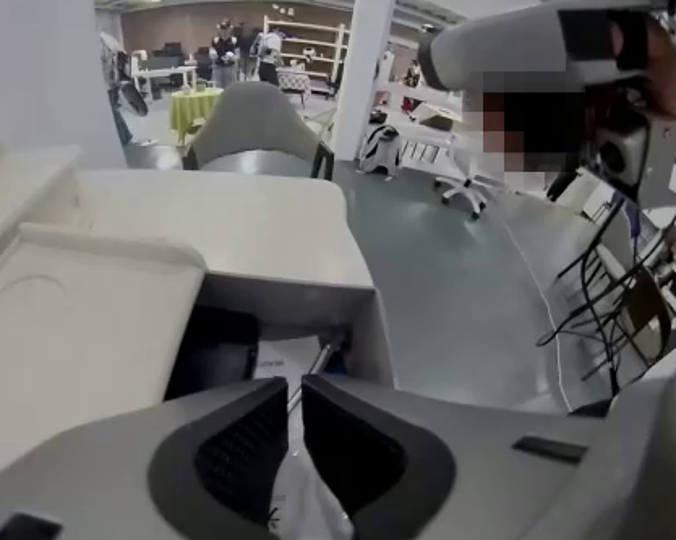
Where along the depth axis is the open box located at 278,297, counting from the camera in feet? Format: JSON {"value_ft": 0.4}
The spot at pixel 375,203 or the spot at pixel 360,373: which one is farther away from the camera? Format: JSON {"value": "spot at pixel 375,203"}
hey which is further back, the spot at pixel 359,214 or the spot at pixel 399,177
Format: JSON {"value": "spot at pixel 399,177"}
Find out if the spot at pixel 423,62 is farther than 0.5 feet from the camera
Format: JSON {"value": false}
